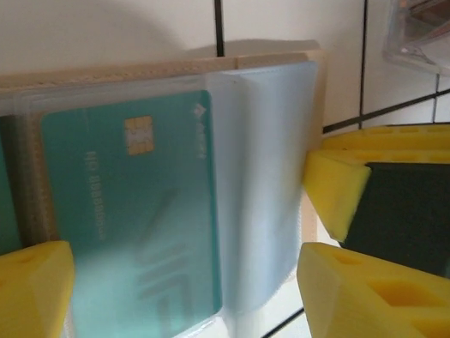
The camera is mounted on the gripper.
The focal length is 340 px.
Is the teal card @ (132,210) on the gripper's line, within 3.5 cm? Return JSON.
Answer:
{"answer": true}
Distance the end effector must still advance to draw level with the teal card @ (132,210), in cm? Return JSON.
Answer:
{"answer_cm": 1.5}
